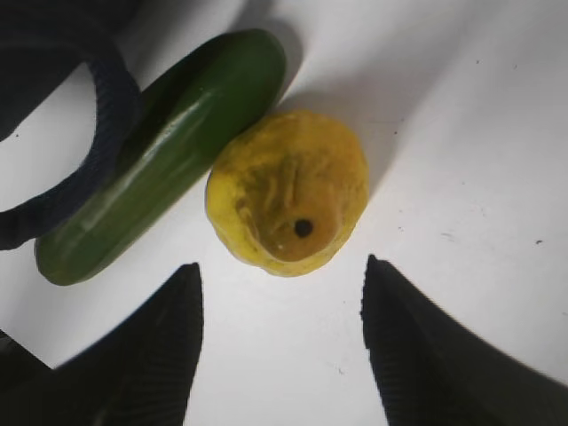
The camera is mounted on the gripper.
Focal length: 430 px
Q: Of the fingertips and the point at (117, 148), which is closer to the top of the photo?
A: the point at (117, 148)
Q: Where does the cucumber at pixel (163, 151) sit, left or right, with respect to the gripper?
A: left
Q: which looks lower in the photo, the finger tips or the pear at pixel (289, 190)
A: the finger tips
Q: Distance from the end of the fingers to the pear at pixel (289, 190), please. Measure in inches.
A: 1.8
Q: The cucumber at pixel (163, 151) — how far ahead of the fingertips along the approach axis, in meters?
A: 0.085
